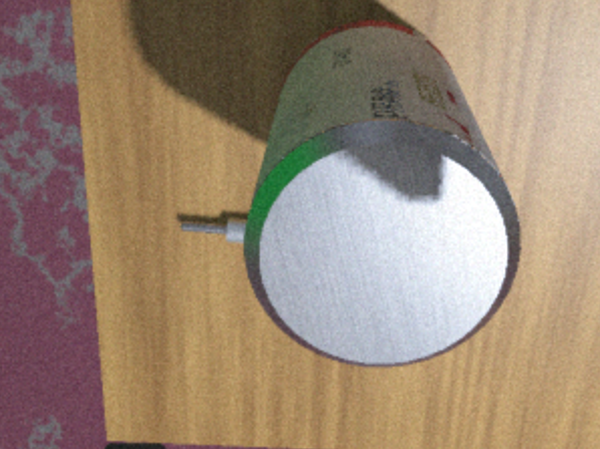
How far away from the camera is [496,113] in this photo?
294 millimetres

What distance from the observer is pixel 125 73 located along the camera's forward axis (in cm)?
29.6

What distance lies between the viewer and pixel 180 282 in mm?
332

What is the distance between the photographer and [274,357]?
34.5 centimetres

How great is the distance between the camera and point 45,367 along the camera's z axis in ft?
1.160

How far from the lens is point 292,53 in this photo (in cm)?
28.9

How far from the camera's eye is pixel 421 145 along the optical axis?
0.174 meters

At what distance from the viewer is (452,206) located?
0.587 feet

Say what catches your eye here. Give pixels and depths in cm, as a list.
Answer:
- can [379,204]: 18.0 cm
